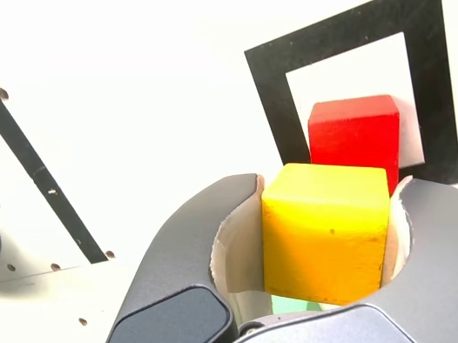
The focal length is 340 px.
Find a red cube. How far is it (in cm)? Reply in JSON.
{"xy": [354, 137], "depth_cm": 15.3}
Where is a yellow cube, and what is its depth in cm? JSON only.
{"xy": [326, 232], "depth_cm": 10.2}
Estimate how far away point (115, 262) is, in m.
0.282
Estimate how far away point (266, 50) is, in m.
0.181
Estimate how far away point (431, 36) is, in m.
0.163
